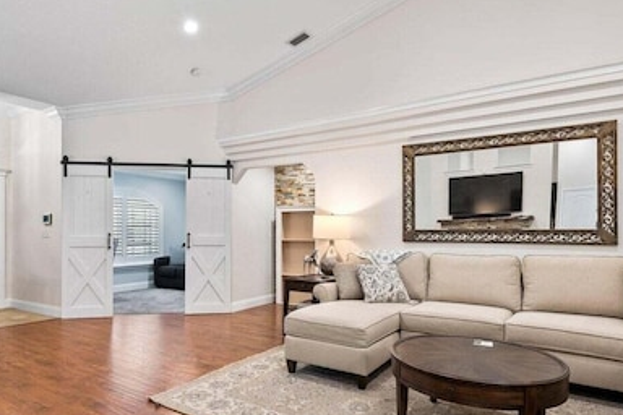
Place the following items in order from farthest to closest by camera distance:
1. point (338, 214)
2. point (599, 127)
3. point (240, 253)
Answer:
point (240, 253)
point (338, 214)
point (599, 127)

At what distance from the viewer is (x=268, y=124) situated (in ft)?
19.9

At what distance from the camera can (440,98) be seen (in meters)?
4.76

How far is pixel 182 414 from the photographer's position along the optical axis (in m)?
2.84

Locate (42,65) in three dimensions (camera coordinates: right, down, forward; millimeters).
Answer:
(-3102, -1622, 4900)

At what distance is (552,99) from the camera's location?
4.28 metres

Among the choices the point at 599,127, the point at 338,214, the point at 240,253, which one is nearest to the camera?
the point at 599,127

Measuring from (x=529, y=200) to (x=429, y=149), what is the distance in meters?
1.12

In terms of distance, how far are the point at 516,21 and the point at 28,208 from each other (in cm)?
693

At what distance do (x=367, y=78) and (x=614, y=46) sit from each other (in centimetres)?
229

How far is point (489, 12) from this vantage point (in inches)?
181

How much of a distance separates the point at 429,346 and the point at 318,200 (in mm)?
3073

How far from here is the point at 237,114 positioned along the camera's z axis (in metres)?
6.36

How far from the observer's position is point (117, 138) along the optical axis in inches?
247

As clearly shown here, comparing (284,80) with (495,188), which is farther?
(284,80)

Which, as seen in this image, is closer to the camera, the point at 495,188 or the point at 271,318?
the point at 495,188

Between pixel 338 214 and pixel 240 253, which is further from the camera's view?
pixel 240 253

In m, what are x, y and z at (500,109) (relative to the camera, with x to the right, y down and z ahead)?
(1.82, -0.94, 4.51)

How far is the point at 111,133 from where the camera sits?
626 centimetres

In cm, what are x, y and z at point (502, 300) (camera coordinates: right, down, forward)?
(170, 86, 407)

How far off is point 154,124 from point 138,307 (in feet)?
9.55

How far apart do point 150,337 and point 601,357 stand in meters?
4.25

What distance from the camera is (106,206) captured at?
6152 millimetres
